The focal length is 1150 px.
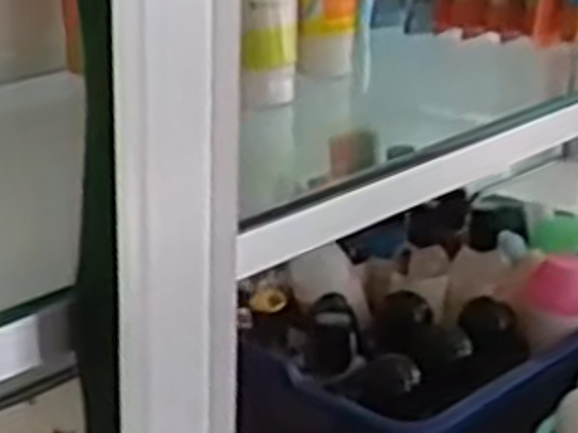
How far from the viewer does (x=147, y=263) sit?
1.306ft

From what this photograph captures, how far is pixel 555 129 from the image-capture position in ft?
2.107

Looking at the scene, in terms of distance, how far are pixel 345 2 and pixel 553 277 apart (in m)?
0.227

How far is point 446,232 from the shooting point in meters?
0.832

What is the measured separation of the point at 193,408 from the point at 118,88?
135mm

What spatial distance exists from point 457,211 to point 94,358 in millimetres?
457

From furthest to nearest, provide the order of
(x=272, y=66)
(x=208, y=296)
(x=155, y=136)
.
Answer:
1. (x=272, y=66)
2. (x=208, y=296)
3. (x=155, y=136)

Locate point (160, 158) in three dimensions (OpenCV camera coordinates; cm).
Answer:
(-4.4, -2.0, 39.0)

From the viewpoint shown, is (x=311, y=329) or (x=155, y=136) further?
(x=311, y=329)

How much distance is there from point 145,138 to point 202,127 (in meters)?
0.028

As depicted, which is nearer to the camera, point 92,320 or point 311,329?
point 92,320

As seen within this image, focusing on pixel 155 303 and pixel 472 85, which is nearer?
pixel 155 303

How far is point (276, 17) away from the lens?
63.7 centimetres

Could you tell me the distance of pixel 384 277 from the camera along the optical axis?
0.817m

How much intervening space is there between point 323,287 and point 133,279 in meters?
0.384

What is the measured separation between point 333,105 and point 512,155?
14.4 centimetres

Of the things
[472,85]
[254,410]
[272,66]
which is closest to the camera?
[272,66]

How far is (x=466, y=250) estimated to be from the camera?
809 millimetres

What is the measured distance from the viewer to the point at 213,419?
0.453 m

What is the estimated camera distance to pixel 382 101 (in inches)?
33.90

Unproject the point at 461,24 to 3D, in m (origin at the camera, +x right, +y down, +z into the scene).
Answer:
(0.117, -0.132, 0.821)

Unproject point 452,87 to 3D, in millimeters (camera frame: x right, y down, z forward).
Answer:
(111, -90, 828)

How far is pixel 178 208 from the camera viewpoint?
0.405 meters
